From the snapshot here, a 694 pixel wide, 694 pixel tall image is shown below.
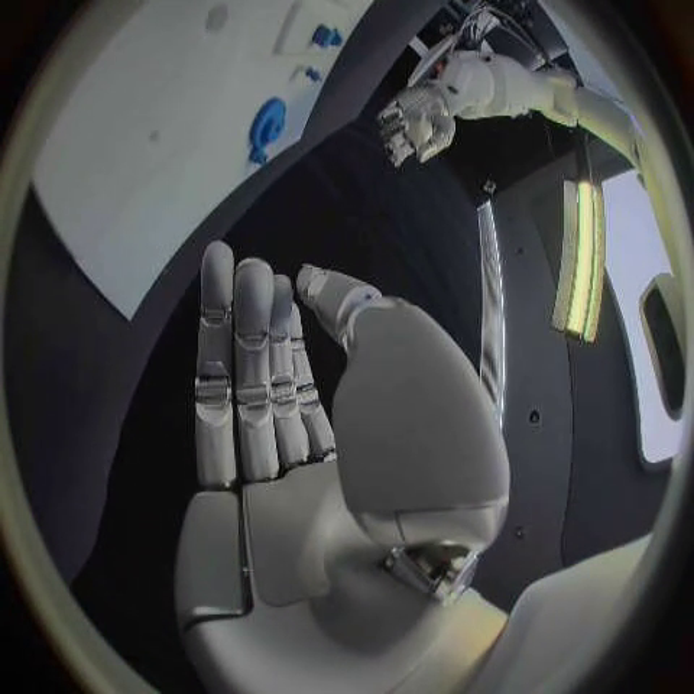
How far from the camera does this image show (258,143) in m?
0.193
